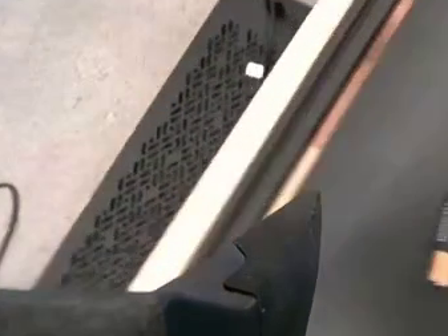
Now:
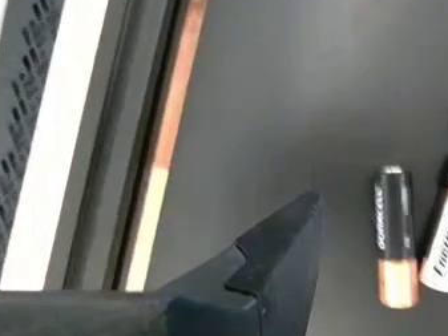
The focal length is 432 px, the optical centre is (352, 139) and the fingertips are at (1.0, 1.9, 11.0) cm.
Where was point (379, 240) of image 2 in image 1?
[441, 237]
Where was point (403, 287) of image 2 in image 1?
out of view
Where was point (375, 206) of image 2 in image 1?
[441, 217]
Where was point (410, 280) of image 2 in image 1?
out of view
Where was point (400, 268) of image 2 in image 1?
out of view
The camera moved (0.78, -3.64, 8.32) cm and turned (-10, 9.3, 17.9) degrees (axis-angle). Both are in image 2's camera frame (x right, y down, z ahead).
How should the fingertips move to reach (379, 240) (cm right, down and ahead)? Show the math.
Same point in image 1: (441, 237)
Lens distortion: small
Without the rotation = (441, 237) rotated by (10, -9.3, -17.9) degrees = (383, 140)
Shift in y = 140 - 240 = -100 px
Pixels from centre = 140 - 139 = 1 px
Depth = (focal length × move down - pixels from centre × move ahead) / shift = (432 × (-3.64) - 1 × 8.32) / (-100) = (-1572.48 - 8.32) / (-100) = -1580.8 / (-100) = 15.8 cm
Right of the camera = (x - centre x) × depth / focal length = (379 - 352) × 15.8 / 432 = 1.0 cm
Down from the camera = (y - centre y) × depth / focal length = (240 - 139) × 15.8 / 432 = 3.7 cm
From the fingertips = (right, down, depth) - fingertips = (1.0, 3.7, 15.8) - (1.0, 1.9, 11.0) = (0.0, 1.8, 4.8) cm
Between the fingers? no
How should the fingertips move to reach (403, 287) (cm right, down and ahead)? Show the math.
Same point in image 1: out of view, so can't triangulate
Depth ≈ 15.3 cm
Right of the camera = (x - centre x) × depth / focal length = (403 - 352) × 15.3 / 432 = 1.8 cm
Down from the camera = (y - centre y) × depth / focal length = (287 - 139) × 15.3 / 432 = 5.2 cm
From the fingertips = (right, down, depth) - fingertips = (1.8, 5.2, 15.3) - (1.0, 1.9, 11.0) = (0.8, 3.3, 4.3) cm
Between the fingers? no
